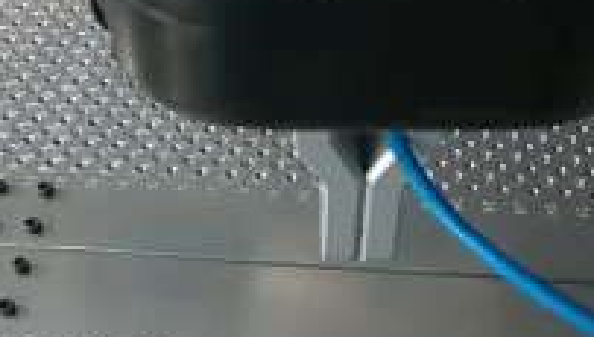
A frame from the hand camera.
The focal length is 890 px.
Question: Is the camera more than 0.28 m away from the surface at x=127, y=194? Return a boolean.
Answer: True

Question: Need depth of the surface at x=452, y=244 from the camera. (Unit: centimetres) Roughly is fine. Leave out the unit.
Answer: 55

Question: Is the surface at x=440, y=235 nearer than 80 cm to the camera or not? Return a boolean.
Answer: True

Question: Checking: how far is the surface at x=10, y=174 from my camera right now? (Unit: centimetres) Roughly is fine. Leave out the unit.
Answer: 58

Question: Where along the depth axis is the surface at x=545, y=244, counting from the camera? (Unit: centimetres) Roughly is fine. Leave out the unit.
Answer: 55

